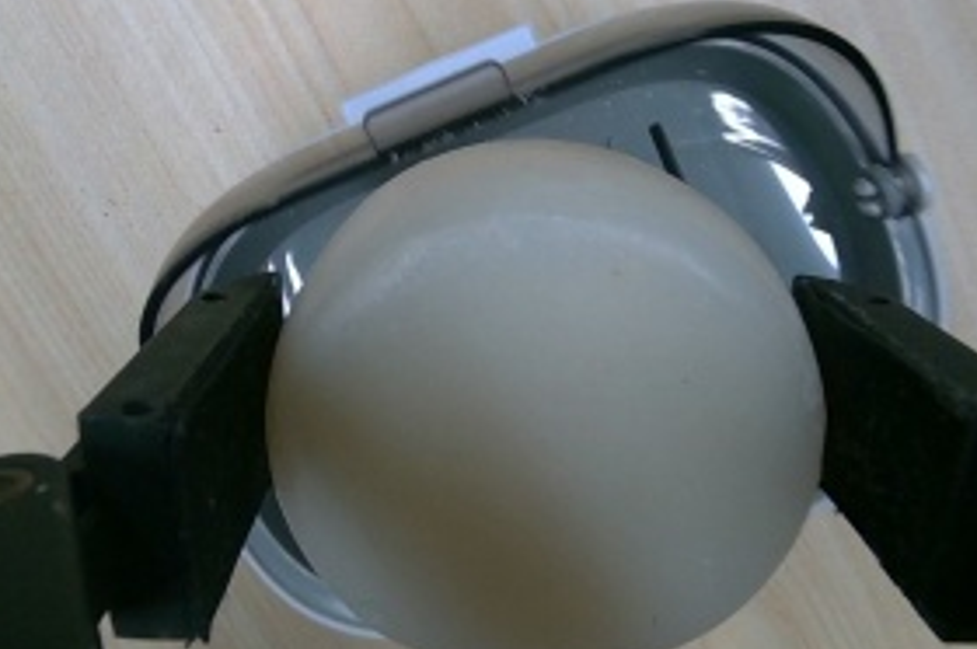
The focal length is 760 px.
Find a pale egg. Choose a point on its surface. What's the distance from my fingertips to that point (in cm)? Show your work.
Where the fingertips would meet: at (529, 319), depth ≈ 11.2 cm
Pale egg: at (542, 409), depth ≈ 7.5 cm
Forward = object depth - fingertip depth = 7.5 - 11.2 = -3.7 cm
Right of the fingertips ≈ -0.2 cm
Down from the fingertips ≈ 0.7 cm
Straight-line distance = √(forward² + right² + down²) = √((-3.7)² + (-0.2)² + 0.7²) = 3.8 cm
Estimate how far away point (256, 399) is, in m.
0.09
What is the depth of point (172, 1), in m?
0.17
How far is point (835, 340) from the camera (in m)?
0.09
